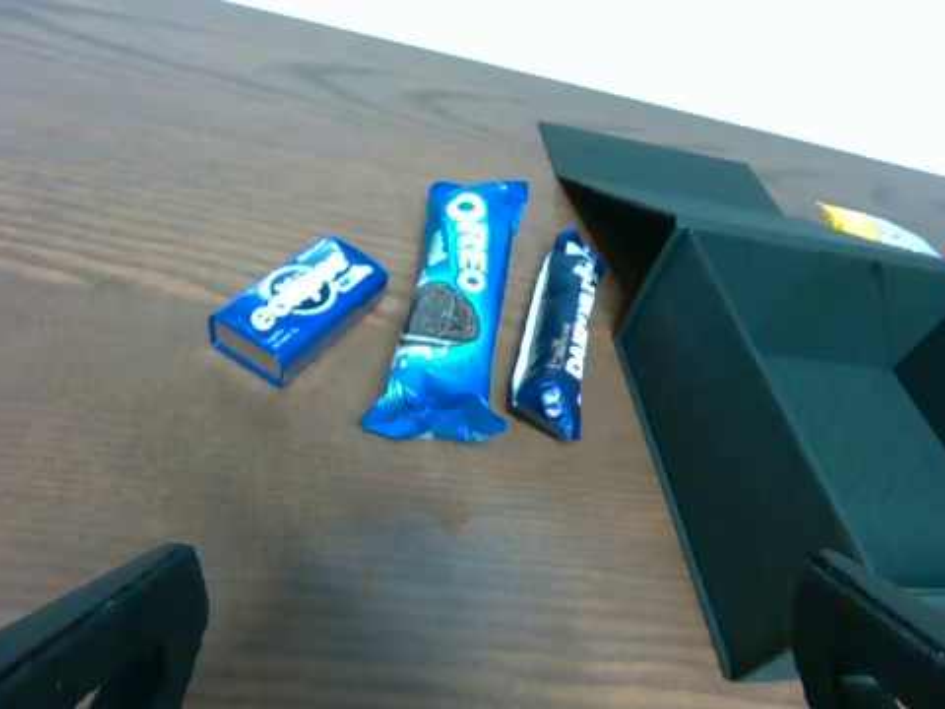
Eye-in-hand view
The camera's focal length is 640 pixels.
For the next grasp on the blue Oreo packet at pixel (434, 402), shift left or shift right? left
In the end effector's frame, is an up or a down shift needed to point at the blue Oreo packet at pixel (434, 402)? down
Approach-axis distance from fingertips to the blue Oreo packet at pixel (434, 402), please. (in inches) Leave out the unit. 6
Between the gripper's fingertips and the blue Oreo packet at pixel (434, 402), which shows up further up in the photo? the blue Oreo packet at pixel (434, 402)
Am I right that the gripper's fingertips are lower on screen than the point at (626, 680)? no
